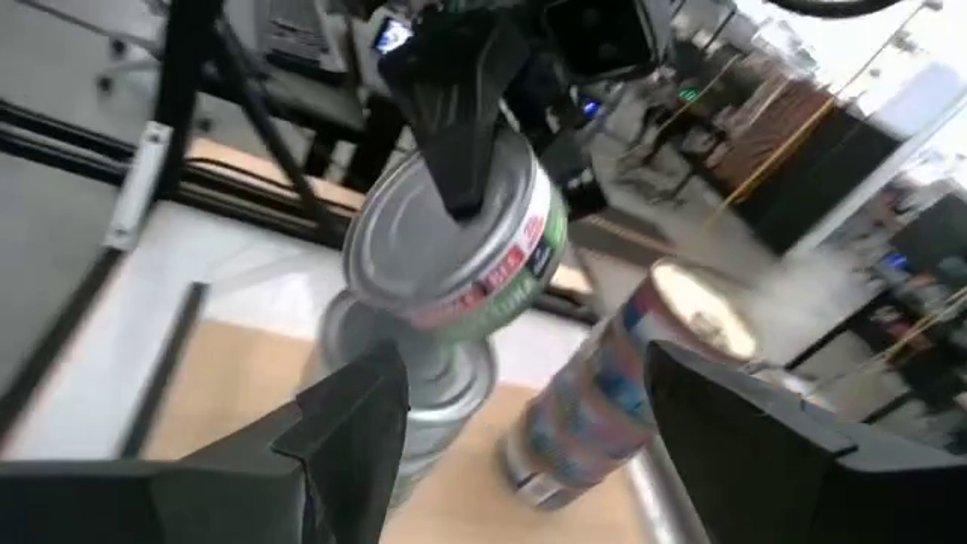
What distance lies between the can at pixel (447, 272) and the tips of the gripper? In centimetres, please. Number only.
6.2
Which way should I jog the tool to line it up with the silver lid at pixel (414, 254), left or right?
left
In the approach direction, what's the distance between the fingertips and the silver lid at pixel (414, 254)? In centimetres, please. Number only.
7.3
